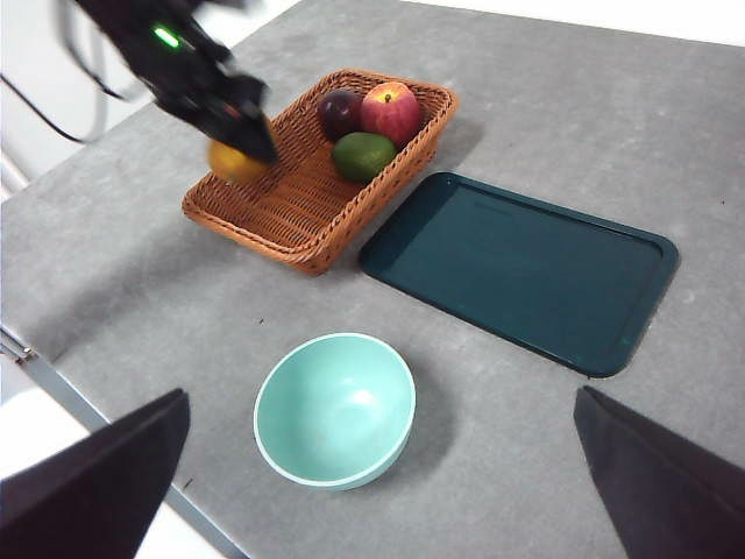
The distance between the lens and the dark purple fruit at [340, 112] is 61 cm.
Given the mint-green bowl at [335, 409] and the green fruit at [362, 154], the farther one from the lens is the green fruit.
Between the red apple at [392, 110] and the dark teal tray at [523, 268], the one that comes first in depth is the dark teal tray.
